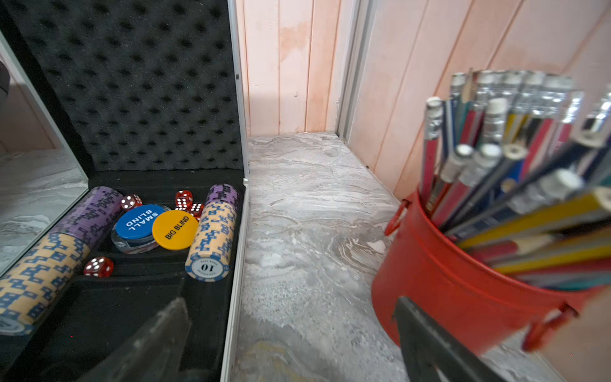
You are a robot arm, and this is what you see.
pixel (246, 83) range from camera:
456 mm.
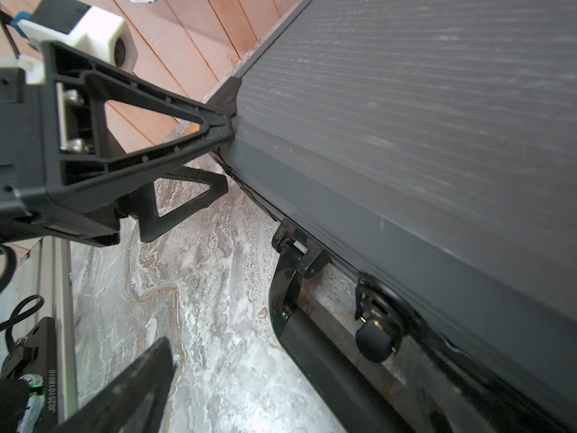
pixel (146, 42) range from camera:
417 mm.
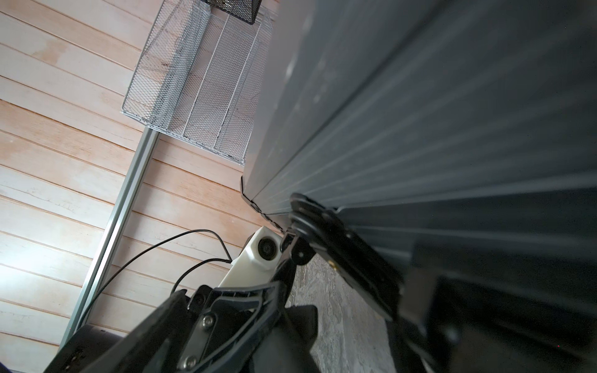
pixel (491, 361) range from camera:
40 mm.
